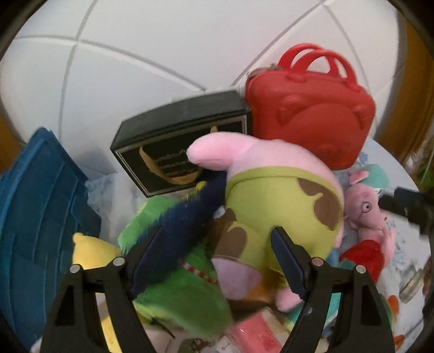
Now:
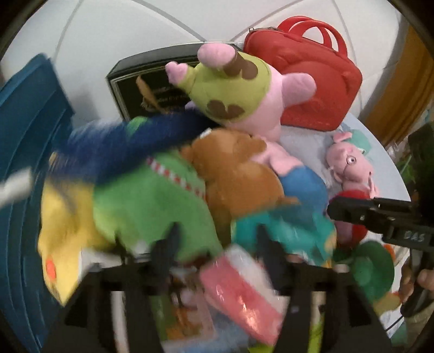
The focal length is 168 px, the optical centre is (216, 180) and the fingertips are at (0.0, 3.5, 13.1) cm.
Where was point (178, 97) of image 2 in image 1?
[185, 162]
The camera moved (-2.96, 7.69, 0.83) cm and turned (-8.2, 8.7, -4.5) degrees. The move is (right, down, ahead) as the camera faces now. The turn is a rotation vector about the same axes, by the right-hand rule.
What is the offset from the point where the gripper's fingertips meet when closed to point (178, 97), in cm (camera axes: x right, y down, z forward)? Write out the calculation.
Match in image 1: (185, 162)
Lens distortion: too large to triangulate
Depth ≈ 29.4 cm
Right of the camera ≈ -7.5 cm
Down from the camera ≈ -16.2 cm
Offset = (right, down, depth) - fingertips = (-7.5, -16.2, 29.4) - (0.0, 3.5, 13.1) = (-7.5, -19.7, 16.3) cm
Would closing now pinch that exact spot? no
